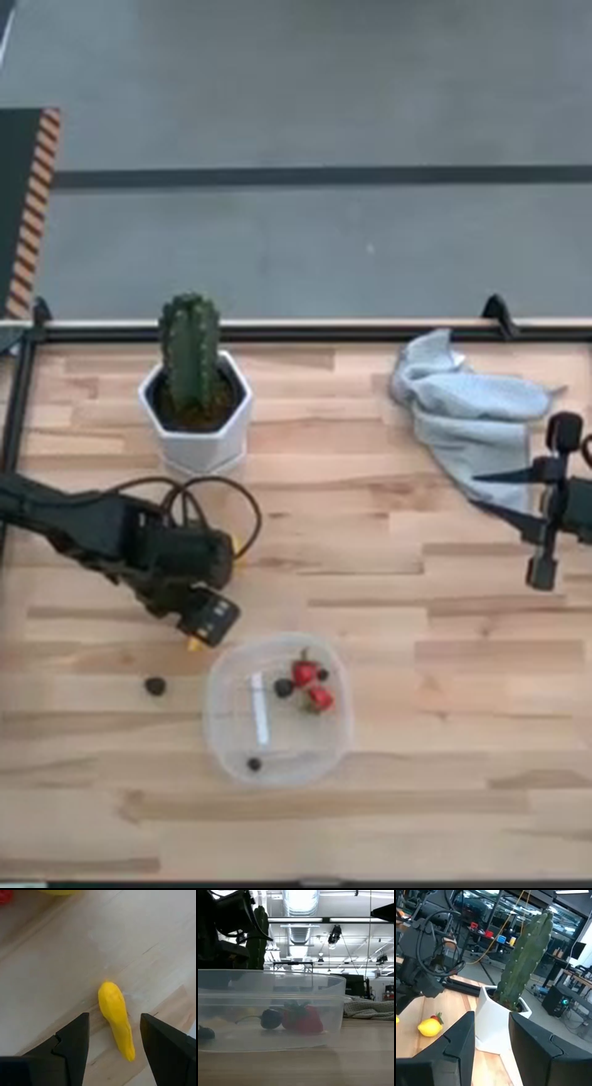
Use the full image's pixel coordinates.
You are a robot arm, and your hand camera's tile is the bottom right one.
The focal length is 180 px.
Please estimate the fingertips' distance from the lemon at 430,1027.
351 mm.

